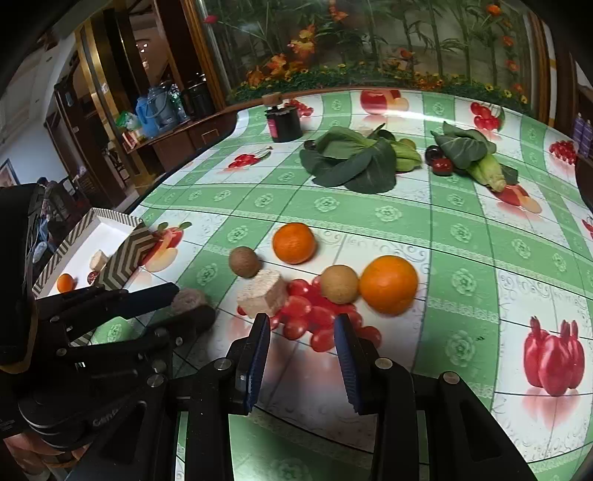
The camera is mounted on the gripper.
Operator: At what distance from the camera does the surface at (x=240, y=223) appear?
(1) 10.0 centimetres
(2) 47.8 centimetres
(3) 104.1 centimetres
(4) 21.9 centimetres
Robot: 4
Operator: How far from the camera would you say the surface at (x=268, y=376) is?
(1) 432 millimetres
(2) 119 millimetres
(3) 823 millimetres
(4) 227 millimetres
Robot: 2
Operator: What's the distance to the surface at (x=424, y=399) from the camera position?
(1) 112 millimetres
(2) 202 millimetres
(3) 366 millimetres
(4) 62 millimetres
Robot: 4
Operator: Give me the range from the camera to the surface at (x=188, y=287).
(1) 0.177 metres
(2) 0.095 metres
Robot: 1
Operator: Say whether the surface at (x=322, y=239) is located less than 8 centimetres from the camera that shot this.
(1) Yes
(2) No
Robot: 2
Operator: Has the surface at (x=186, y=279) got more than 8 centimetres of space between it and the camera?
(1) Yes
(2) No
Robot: 1
